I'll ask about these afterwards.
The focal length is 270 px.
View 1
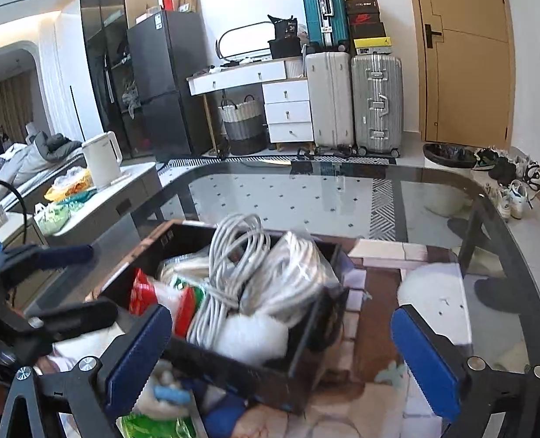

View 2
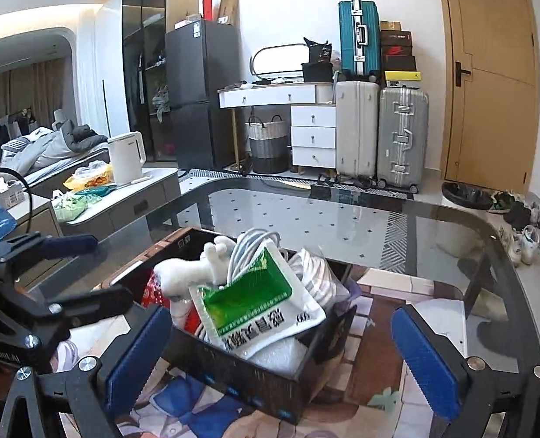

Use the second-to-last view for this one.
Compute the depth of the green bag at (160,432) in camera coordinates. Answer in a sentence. The green bag at (160,432) lies at roughly 13.9 centimetres from the camera.
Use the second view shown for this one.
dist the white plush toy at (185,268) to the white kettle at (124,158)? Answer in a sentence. The white plush toy at (185,268) and the white kettle at (124,158) are 107.0 centimetres apart.
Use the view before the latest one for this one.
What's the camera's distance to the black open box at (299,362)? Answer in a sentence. The black open box at (299,362) lies at roughly 12.8 centimetres from the camera.
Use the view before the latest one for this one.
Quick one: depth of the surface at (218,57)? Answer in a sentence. Looking through the camera, the surface at (218,57) is about 217.3 centimetres away.
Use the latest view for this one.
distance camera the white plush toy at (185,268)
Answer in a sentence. The white plush toy at (185,268) is at a depth of 21.5 centimetres.
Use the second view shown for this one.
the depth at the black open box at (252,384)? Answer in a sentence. The black open box at (252,384) appears at a camera distance of 14.4 centimetres.
